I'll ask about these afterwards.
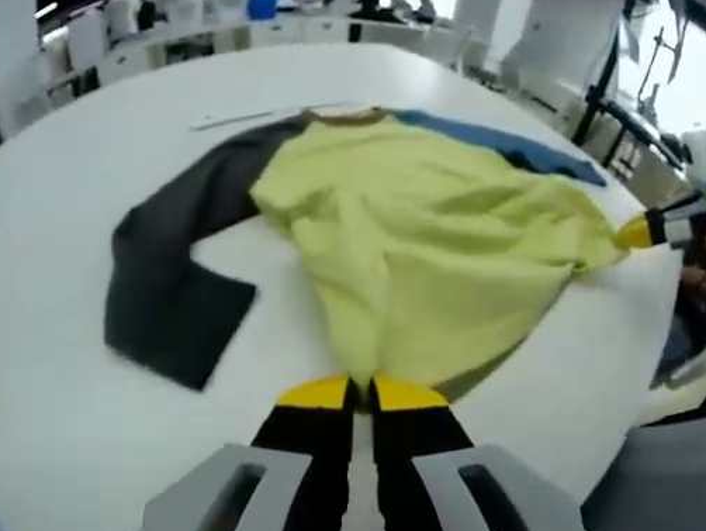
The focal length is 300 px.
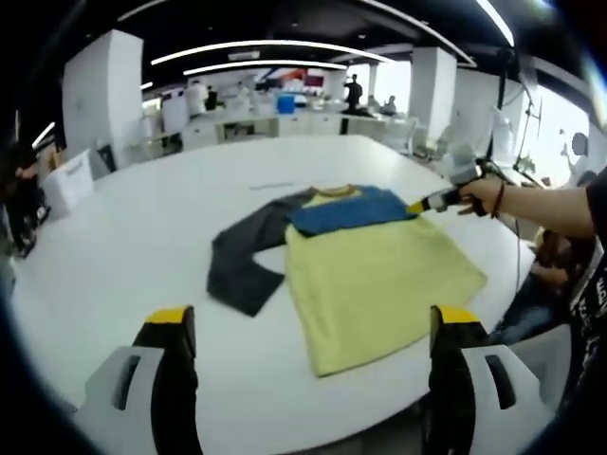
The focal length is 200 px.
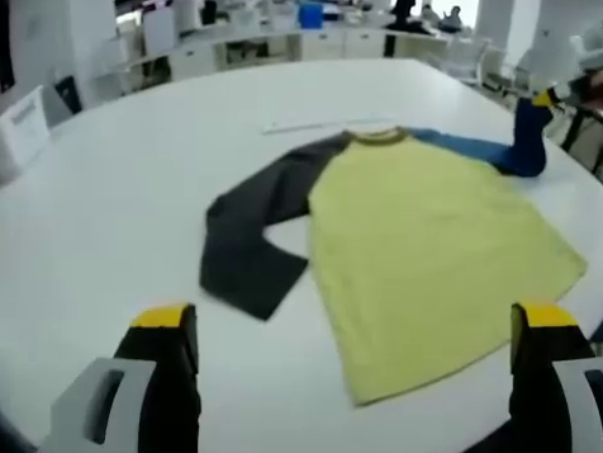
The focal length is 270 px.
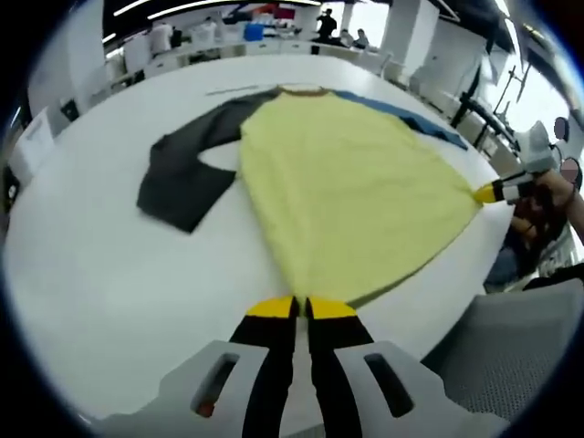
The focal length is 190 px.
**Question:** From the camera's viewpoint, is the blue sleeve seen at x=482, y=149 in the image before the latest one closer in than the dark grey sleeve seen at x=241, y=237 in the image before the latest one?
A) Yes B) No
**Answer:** B)

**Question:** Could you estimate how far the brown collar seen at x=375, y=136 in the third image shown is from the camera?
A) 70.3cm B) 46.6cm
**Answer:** B)

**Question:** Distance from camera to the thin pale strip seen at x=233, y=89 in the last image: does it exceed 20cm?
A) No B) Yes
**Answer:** B)

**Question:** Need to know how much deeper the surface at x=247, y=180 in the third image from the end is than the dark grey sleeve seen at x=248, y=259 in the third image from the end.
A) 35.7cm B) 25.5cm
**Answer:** B)

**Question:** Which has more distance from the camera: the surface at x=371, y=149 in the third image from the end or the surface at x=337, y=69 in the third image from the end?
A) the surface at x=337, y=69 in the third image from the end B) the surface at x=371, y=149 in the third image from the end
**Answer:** A)

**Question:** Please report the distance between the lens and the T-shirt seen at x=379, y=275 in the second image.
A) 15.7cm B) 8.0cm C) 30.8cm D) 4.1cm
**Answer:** C)

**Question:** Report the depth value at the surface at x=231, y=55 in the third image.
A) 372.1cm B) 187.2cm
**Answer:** A)

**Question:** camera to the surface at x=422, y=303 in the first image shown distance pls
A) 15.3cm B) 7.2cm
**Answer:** A)

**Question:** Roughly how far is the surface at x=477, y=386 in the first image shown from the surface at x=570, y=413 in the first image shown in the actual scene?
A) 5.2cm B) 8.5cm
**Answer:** B)

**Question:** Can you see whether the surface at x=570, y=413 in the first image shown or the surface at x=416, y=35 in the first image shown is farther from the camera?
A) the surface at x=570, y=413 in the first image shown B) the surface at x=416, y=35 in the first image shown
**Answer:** B)

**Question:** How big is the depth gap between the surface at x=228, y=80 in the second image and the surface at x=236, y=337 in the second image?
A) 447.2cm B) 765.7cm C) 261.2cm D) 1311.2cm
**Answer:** A)

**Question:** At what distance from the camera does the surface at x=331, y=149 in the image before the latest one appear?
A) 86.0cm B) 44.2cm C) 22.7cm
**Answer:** B)

